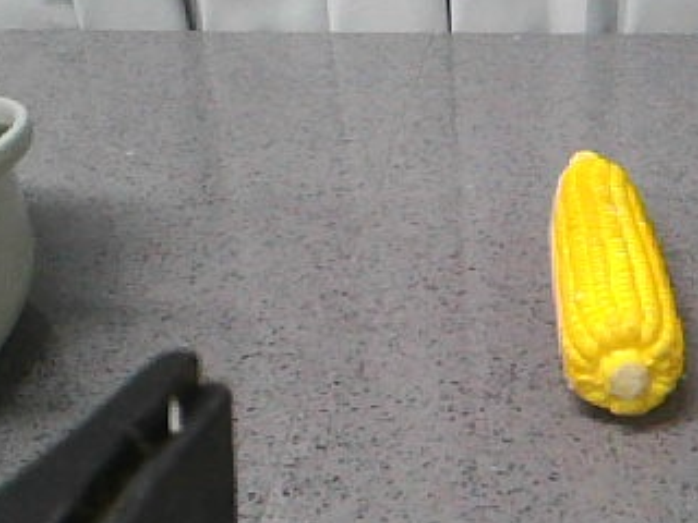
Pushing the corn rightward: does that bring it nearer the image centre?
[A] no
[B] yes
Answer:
[A]
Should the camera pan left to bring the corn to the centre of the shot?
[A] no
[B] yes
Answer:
[A]
